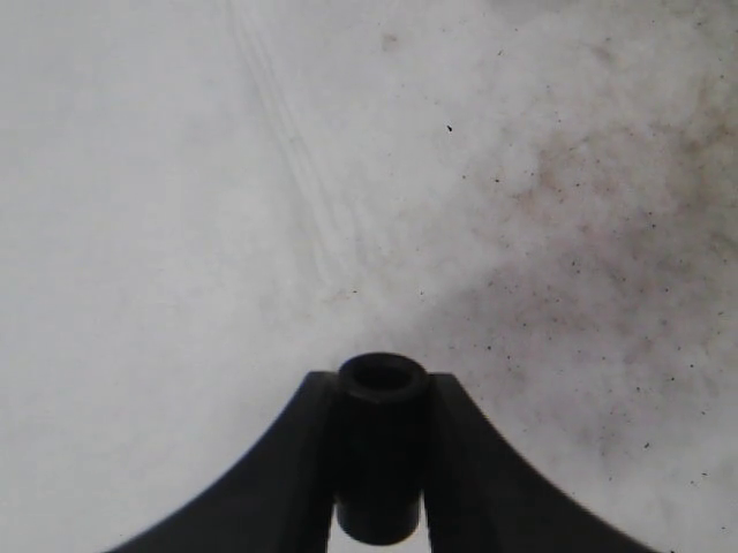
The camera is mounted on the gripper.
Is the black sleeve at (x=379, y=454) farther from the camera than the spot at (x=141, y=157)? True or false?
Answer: False
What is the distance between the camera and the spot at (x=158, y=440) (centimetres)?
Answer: 25.6 cm
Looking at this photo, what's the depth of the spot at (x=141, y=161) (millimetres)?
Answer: 282 mm
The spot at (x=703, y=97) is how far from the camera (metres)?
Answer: 0.250 m
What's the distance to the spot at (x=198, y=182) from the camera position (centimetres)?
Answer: 27.6 cm
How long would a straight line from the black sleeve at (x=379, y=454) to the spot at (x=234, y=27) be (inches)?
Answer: 9.7 in
